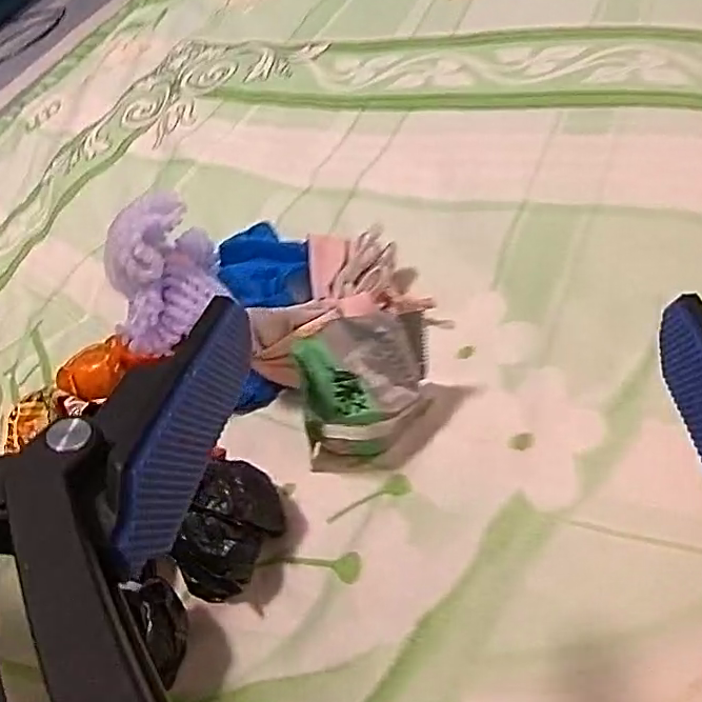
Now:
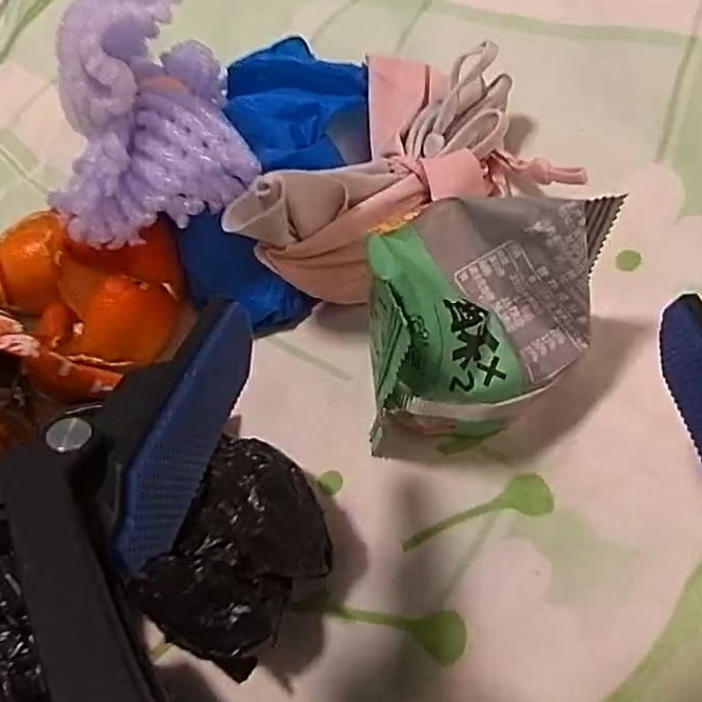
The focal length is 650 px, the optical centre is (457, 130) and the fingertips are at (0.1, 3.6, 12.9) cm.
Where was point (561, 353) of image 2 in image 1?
[402, 398]
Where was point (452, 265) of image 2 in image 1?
[341, 353]
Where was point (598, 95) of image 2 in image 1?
[458, 248]
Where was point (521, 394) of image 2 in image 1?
[381, 420]
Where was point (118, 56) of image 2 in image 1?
[152, 244]
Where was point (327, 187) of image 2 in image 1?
[280, 316]
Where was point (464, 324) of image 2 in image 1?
[341, 379]
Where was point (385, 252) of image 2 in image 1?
[303, 346]
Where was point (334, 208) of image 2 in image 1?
[284, 329]
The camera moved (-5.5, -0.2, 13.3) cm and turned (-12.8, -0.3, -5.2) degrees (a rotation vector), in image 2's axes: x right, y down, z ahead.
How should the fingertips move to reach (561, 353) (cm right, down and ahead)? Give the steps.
In image 1: (402, 398)
Lens distortion: too large to triangulate
Estimated depth ≈ 14.5 cm
Right of the camera ≈ 2.4 cm
Down from the camera ≈ 5.2 cm
Offset = (right, down, depth) - fingertips = (2.4, 5.2, 14.5) - (0.1, 3.6, 12.9) = (2.3, 1.6, 1.6) cm
Between the fingers? no
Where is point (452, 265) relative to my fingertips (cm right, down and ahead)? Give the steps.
In image 1: (341, 353)
Lens distortion: too large to triangulate
Estimated depth ≈ 14.1 cm
Right of the camera = (x - centre x) · depth / focal length = (452 - 457) · 14.1 / 650 = -0.1 cm
Down from the camera = (y - centre y) · depth / focal length = (265 - 130) · 14.1 / 650 = 2.9 cm
Offset = (right, down, depth) - fingertips = (-0.1, 2.9, 14.1) - (0.1, 3.6, 12.9) = (-0.2, -0.7, 1.2) cm
Between the fingers? maybe
